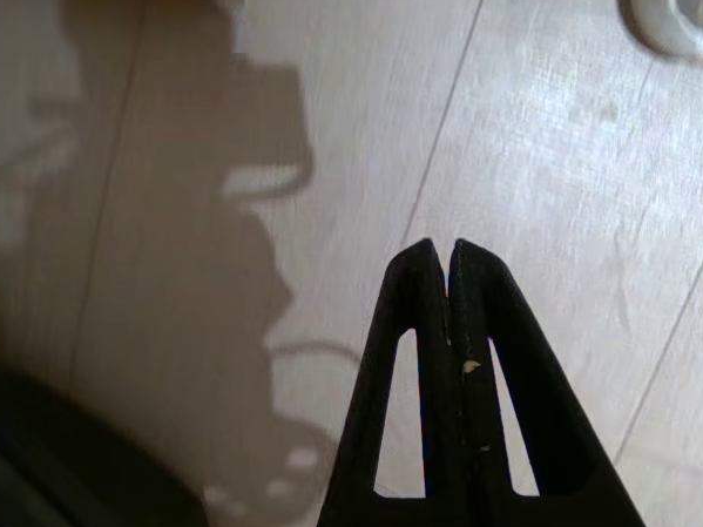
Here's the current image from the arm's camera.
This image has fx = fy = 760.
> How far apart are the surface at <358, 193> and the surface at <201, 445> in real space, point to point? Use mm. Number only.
230
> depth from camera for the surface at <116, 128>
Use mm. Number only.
513
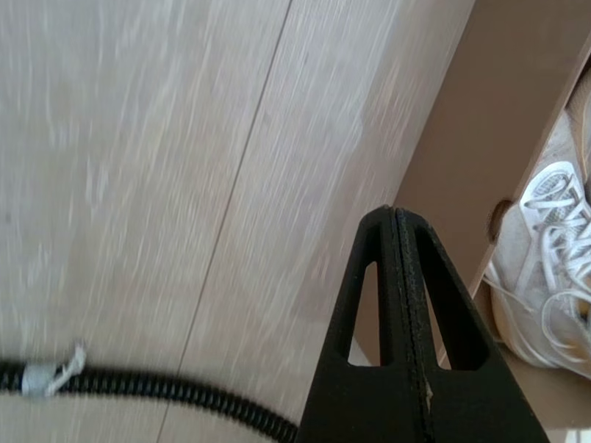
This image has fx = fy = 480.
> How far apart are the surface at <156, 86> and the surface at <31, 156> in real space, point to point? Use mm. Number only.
89
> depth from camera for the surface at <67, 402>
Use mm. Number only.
395
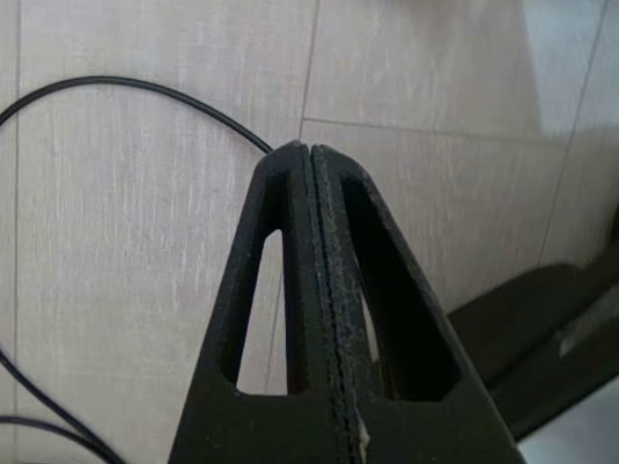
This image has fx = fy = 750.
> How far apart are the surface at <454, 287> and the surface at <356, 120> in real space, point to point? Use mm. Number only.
162
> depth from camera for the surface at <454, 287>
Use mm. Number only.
623
